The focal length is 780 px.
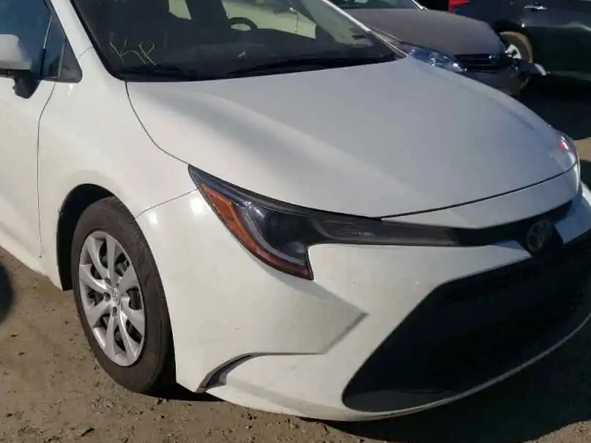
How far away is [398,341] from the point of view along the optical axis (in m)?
2.31

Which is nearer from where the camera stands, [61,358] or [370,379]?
[370,379]

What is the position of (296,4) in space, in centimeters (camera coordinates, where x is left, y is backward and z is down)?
(0, -391, -110)

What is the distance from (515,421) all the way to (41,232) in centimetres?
193

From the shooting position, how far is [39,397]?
2.85m

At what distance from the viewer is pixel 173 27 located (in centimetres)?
328

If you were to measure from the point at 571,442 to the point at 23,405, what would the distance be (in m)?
1.94

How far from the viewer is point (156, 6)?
3.33 meters

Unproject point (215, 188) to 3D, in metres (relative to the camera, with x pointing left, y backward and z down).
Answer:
(0.24, -2.36, -0.10)

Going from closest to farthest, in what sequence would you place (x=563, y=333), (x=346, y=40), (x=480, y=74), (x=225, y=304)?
(x=225, y=304), (x=563, y=333), (x=346, y=40), (x=480, y=74)

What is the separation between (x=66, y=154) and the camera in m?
2.82

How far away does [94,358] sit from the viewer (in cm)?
311

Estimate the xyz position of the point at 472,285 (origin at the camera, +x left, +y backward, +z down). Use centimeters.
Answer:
(-52, -235, 19)

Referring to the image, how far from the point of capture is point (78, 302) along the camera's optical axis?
9.82 feet

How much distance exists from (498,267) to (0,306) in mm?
2249

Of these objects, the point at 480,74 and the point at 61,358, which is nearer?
the point at 61,358

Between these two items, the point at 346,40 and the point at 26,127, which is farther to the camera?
the point at 346,40

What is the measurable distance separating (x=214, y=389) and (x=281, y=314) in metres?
0.41

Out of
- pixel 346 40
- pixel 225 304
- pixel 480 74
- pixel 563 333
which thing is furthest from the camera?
pixel 480 74

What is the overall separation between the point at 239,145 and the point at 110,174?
0.48 meters

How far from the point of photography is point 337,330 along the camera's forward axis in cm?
228

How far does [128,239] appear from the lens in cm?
258

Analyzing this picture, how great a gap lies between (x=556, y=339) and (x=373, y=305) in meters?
0.86
